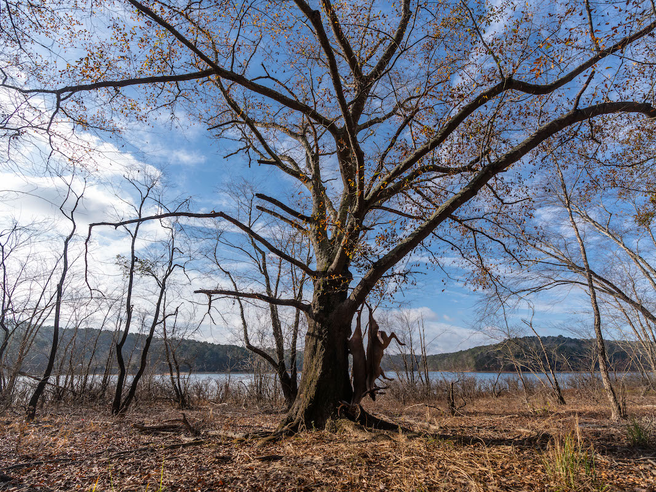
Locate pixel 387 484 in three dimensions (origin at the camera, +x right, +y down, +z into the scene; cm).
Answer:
(52, 210, 290)

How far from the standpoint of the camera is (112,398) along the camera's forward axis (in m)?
12.9

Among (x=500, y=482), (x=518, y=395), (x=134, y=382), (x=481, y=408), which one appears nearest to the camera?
(x=500, y=482)

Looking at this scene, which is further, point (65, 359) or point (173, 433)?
point (65, 359)

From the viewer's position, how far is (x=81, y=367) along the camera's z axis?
14247 millimetres

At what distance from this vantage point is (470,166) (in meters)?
5.22

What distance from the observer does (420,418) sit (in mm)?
7810

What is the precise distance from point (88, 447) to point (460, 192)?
6.94m

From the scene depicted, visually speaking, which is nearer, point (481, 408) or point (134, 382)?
point (134, 382)

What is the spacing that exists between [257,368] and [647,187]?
1518 cm

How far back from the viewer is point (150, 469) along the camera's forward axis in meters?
3.74

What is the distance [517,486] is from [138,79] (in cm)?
598

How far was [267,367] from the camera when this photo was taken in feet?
51.8

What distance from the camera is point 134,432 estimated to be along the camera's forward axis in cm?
633

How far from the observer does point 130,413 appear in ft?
32.2

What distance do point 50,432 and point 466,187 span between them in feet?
30.0

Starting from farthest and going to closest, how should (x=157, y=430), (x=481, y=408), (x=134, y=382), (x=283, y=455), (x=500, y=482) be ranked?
(x=481, y=408)
(x=134, y=382)
(x=157, y=430)
(x=283, y=455)
(x=500, y=482)

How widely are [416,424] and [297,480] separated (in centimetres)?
330

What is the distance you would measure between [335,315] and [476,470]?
292cm

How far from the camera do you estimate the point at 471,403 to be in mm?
13635

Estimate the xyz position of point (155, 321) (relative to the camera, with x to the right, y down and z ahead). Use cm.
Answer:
(-500, 220, 958)

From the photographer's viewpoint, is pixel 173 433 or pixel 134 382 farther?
pixel 134 382

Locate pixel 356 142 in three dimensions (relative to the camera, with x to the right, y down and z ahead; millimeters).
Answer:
(412, -1457, 4654)
